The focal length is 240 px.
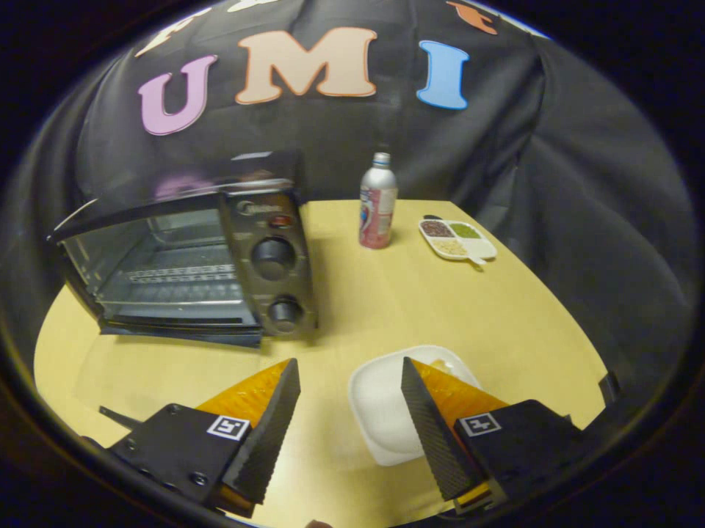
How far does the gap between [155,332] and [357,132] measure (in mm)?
677

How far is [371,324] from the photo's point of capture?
304 mm

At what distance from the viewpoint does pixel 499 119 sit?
1.797 ft

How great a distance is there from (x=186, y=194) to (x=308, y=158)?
0.53 meters

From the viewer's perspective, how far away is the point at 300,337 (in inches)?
10.94

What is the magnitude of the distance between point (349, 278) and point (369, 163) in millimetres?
448

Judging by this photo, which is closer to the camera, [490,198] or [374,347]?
[374,347]

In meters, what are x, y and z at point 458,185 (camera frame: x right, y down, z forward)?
(0.356, -0.309, 0.718)

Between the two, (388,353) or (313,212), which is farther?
(313,212)

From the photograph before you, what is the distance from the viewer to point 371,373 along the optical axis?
237 millimetres

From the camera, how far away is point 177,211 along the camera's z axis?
155 mm

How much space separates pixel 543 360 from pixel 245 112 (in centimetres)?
88.3

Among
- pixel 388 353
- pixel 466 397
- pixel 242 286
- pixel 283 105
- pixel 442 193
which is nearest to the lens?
pixel 466 397

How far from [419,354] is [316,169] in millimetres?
602

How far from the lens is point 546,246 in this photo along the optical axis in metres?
0.69

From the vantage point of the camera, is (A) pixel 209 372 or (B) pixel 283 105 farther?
(B) pixel 283 105

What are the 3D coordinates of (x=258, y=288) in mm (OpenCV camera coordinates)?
(-89, 26, 215)

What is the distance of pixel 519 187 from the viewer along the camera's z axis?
73.9 centimetres

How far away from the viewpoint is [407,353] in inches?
10.23

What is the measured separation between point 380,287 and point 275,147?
52.6 centimetres

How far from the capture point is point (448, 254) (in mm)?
427

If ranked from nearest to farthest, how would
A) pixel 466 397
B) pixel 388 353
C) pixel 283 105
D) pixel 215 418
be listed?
1. pixel 215 418
2. pixel 466 397
3. pixel 388 353
4. pixel 283 105

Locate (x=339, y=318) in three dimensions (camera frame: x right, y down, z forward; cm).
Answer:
(-1.7, 8.2, 30.9)
